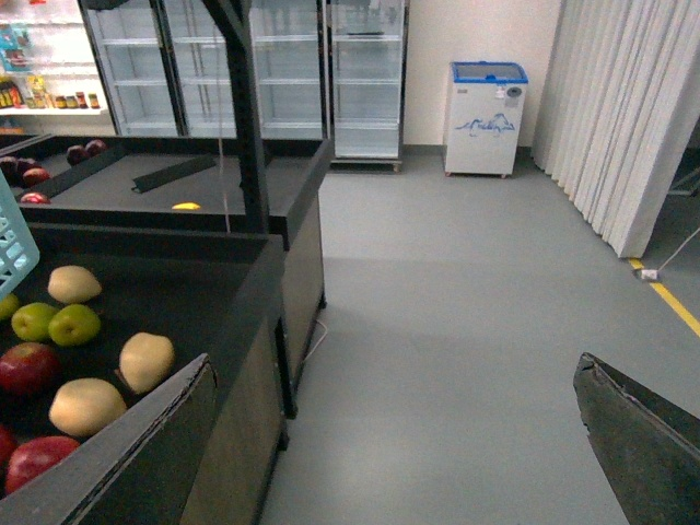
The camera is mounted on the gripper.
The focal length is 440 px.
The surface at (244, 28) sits 80.9 cm from the camera.
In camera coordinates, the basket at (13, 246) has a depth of 59.9 cm.
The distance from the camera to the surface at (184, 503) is 8.7 cm.
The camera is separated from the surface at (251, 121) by 85.3 cm.
